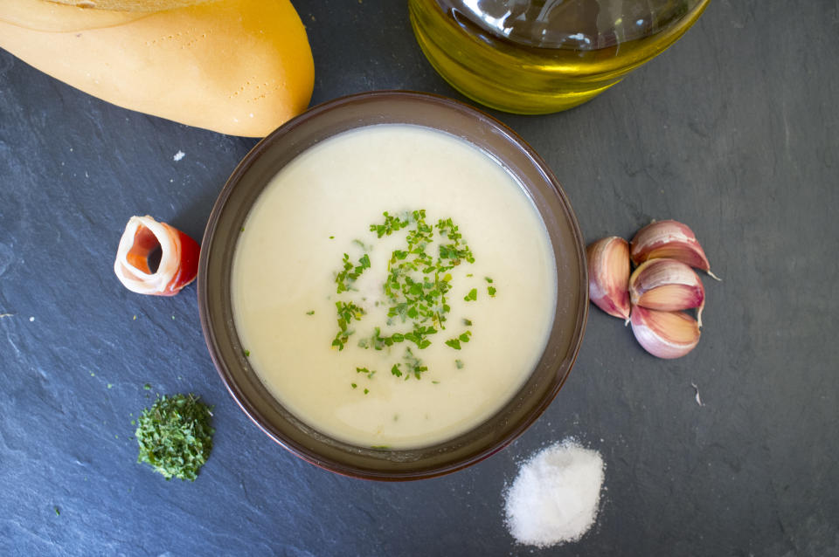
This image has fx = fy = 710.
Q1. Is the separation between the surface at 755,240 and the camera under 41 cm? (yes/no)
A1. yes

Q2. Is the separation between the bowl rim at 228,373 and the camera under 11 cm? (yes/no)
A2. no

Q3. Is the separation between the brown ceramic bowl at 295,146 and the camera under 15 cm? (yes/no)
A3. no

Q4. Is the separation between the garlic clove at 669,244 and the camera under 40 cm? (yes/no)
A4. yes

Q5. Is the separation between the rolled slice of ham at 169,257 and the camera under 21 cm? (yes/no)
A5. no

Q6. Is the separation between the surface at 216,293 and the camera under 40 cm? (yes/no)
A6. yes

